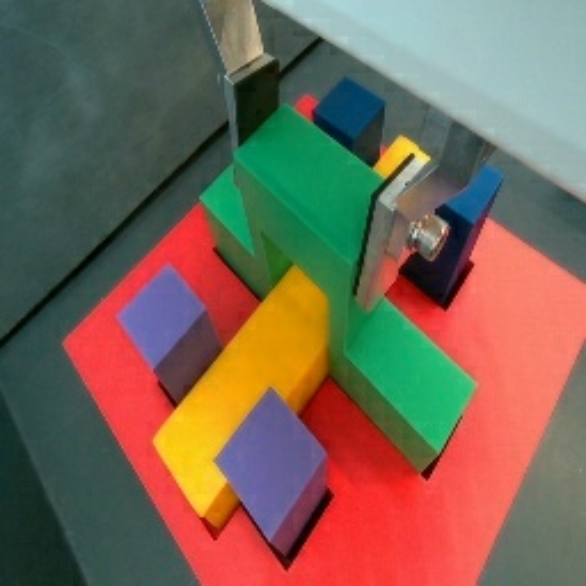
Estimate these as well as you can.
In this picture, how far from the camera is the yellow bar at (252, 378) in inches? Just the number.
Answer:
6.8
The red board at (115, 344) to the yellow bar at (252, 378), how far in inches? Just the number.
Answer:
3.9
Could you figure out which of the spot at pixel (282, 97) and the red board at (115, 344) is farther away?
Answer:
spot at pixel (282, 97)
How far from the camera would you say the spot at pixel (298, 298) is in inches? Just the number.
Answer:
7.4
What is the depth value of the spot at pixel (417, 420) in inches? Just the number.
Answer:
6.2
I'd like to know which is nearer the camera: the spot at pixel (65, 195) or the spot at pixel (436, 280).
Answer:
spot at pixel (436, 280)
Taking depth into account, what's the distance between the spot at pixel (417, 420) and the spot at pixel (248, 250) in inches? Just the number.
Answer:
4.3
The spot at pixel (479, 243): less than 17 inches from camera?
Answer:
yes
